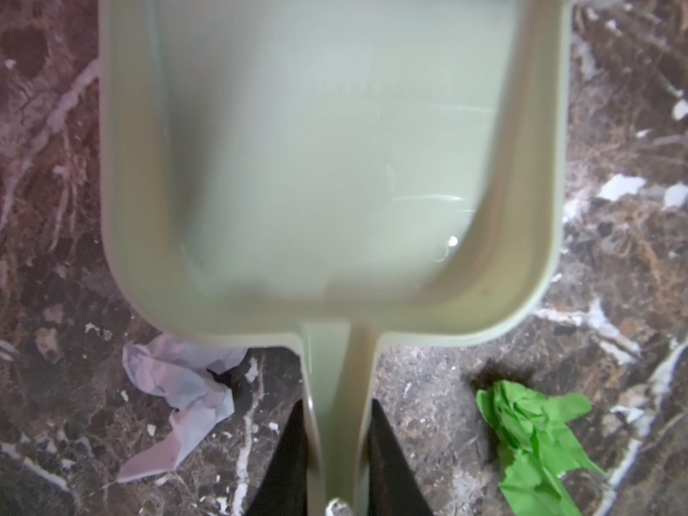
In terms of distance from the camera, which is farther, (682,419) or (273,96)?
(682,419)

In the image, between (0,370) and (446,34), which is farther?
(0,370)

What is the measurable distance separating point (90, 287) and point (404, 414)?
14.7cm

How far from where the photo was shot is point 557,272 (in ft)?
0.378

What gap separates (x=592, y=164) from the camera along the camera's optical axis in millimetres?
105

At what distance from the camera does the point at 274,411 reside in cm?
13.5

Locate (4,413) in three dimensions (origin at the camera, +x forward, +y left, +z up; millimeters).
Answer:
(140, 167, -72)

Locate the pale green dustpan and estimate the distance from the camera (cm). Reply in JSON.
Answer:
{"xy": [335, 156], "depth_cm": 9.7}

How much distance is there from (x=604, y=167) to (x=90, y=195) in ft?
0.637

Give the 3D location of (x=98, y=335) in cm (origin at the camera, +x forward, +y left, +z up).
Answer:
(12.8, 11.0, -3.2)

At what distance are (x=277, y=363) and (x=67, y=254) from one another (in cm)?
9.8

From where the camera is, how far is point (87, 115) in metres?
0.105

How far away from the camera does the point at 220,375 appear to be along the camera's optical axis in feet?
0.429

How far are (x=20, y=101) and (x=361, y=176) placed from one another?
13.1 centimetres

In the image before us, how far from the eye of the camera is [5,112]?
0.105 m

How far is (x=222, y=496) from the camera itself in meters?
0.149

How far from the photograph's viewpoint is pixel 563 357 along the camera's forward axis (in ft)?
0.407
